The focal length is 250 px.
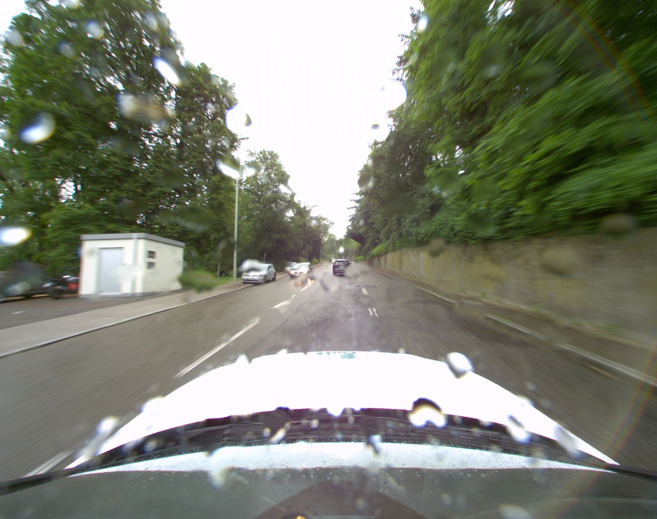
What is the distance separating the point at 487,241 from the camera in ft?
27.8

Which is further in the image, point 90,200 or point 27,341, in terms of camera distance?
point 90,200

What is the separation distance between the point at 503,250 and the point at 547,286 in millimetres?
1985

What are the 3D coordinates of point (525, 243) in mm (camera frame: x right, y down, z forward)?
(5220, -386, 6655)

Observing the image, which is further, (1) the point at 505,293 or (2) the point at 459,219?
(2) the point at 459,219

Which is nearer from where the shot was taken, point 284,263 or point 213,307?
point 213,307

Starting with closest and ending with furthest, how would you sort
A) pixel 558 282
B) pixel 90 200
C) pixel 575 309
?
pixel 575 309
pixel 558 282
pixel 90 200

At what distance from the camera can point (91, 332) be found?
5968 millimetres

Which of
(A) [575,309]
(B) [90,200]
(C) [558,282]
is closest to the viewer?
(A) [575,309]

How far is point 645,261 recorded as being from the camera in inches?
155

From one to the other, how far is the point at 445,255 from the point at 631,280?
8247 mm

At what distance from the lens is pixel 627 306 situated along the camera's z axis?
421 centimetres

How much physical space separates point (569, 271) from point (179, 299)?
13302 mm

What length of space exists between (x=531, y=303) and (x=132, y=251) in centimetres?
1607

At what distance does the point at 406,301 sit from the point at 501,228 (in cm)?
374

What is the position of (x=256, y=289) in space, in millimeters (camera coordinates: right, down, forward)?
(-4444, 1783, 14333)

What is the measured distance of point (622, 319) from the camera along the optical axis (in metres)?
4.29

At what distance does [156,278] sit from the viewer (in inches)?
501

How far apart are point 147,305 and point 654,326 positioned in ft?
44.5

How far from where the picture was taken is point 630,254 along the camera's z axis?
13.7 ft

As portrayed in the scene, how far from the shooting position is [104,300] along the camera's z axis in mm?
10657

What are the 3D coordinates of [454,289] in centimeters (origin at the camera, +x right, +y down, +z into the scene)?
(546, 138, 1105)

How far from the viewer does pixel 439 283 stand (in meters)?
13.2
